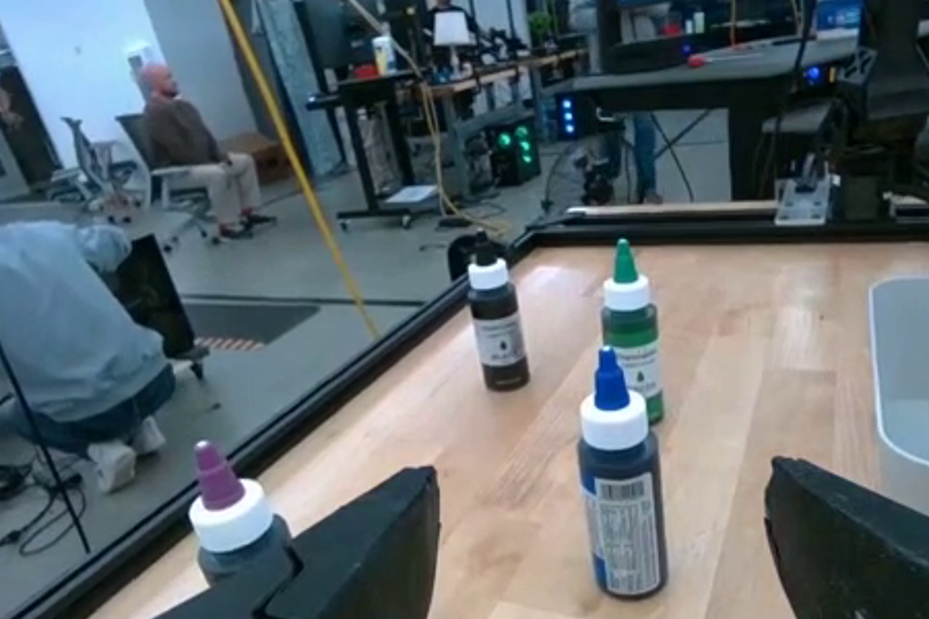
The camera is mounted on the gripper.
If a laser pointer's dot moved from the purple-tipped bottle at pixel (238,529) to the blue bottle at pixel (620,446) on a screen displaying this picture, would it travel left or right?
Right.

To centre the purple-tipped bottle at pixel (238,529) in a zoomed-in view, which direction should the image itself be dragged, right or left?
Right.

If this photo were flipped left to right, which half would the blue bottle at pixel (620,446) appear in, left or right?
Left.

